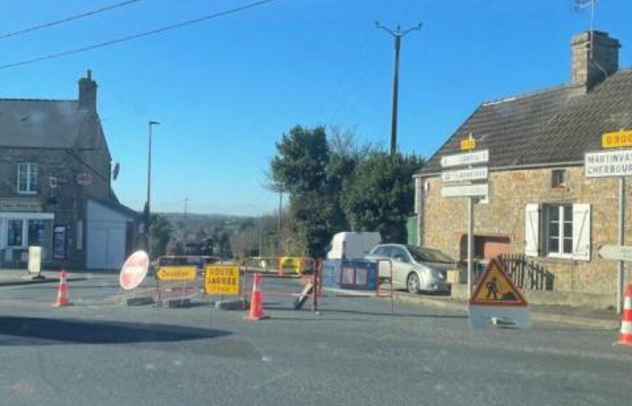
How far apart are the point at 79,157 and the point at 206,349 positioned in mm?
33187

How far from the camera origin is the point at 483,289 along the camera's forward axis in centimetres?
1237

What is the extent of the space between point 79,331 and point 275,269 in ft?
78.3

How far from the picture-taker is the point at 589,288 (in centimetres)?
2135

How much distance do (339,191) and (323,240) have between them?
139 inches

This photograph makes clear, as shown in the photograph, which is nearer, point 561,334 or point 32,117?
point 561,334

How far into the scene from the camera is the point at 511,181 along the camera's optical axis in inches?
955

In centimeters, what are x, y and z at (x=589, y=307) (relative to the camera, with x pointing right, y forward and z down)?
(552, 1717, 211)

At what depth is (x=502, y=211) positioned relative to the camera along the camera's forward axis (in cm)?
2458

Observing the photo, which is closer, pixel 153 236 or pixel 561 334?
pixel 561 334

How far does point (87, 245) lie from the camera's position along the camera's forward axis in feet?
144

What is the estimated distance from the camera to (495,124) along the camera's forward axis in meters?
27.7

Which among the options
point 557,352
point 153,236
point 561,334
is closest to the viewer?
point 557,352

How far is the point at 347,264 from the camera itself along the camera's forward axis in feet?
57.5

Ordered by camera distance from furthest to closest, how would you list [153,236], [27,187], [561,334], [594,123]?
1. [153,236]
2. [27,187]
3. [594,123]
4. [561,334]

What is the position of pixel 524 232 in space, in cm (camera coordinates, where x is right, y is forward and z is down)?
(580, 2350, 82)

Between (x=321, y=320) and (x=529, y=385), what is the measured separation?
6.24 m

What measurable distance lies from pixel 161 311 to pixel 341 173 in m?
33.7

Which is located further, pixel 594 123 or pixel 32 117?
pixel 32 117

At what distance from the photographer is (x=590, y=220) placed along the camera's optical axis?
70.3 ft

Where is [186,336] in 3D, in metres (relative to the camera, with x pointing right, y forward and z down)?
(-1.83, 11.91, 1.89)

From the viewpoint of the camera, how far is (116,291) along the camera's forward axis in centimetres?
2218

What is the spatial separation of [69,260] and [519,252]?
25469mm
